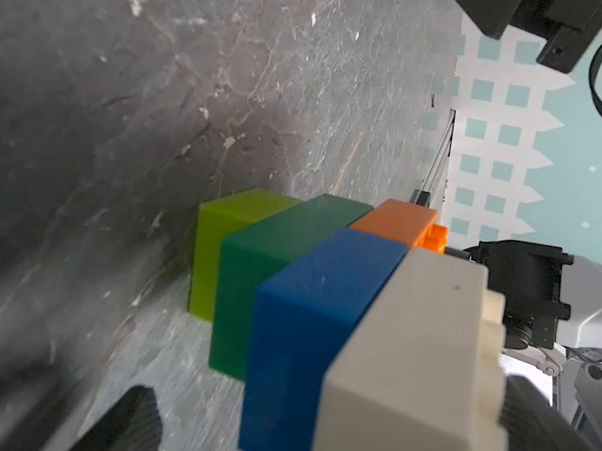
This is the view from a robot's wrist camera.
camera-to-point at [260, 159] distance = 151 mm
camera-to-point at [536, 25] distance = 183 mm
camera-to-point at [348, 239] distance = 116 mm
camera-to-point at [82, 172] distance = 89 mm
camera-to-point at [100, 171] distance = 92 mm
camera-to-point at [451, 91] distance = 620 mm
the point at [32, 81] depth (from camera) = 74 mm
